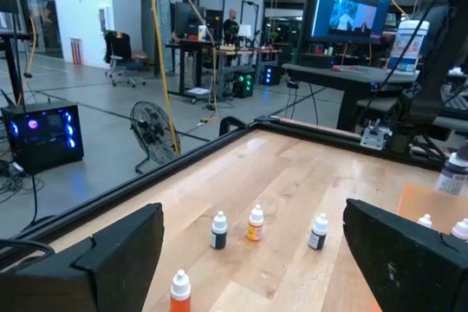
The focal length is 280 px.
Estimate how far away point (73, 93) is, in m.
3.727
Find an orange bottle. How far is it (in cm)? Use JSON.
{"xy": [180, 300], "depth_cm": 25.5}
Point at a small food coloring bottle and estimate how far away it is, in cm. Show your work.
Position in the image: (256, 213)
Edge pixels: (253, 240), (256, 205)
Size in the image = √((256 − 253)² + (240 − 205)²) = 35 px
Actual size ≈ 4.7 cm
Depth = focal length × actual size / size in the image = 280 × 4.7 / 35 = 37.6 cm
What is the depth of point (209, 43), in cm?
347.2
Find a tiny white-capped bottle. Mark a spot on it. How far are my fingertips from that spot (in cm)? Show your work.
Where the fingertips would meet: at (252, 208), depth ≈ 11.0 cm
Tiny white-capped bottle: at (319, 233), depth ≈ 35.6 cm
Ahead = object depth − fingertip depth = 35.6 − 11.0 = 24.6 cm
Right of the fingertips ≈ 10.9 cm
Down from the fingertips ≈ 7.6 cm
Distance = √(ahead² + right² + down²) = √(24.6² + 10.9² + 7.6²) = 28.0 cm
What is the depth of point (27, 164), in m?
1.930
